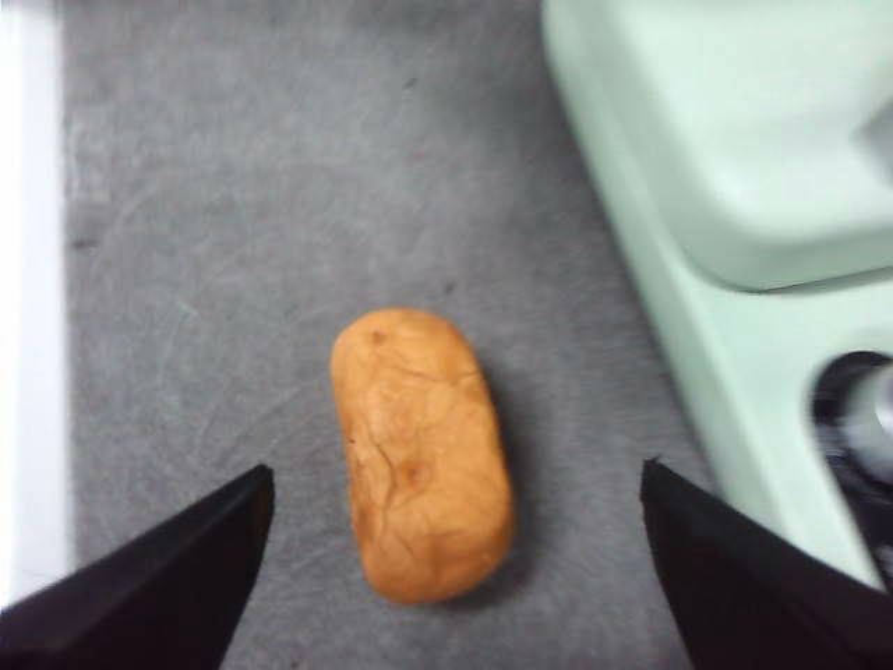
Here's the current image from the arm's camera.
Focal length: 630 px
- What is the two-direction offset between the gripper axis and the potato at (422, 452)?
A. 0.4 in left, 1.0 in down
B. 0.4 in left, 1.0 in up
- A. 0.4 in left, 1.0 in down
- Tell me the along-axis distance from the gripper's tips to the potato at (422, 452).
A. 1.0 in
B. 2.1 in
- B. 2.1 in
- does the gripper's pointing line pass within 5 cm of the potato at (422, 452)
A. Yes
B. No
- A. Yes
